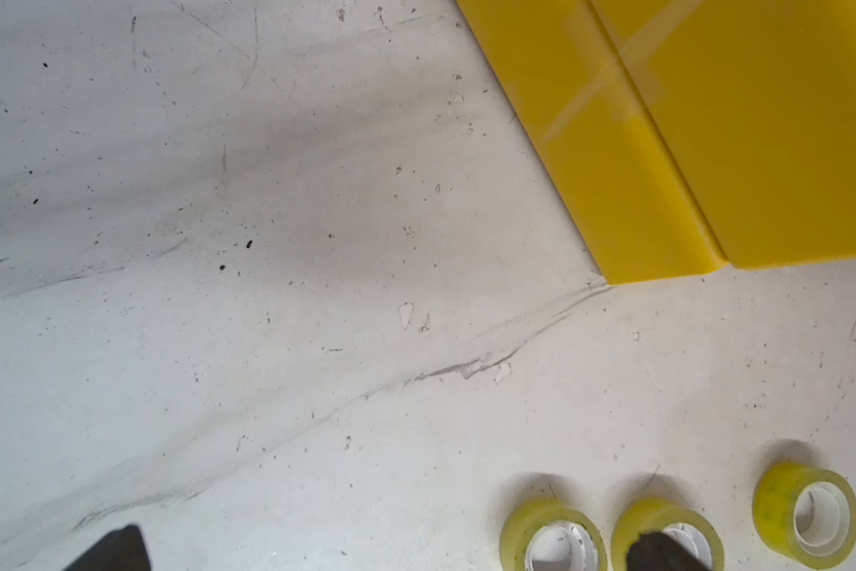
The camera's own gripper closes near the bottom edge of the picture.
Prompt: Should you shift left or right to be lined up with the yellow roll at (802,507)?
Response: Right, I think.

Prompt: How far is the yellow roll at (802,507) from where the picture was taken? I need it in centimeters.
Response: Estimated at 27.1 cm.

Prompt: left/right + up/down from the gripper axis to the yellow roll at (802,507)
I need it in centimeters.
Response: It's 22.2 cm to the right and 13.9 cm down.

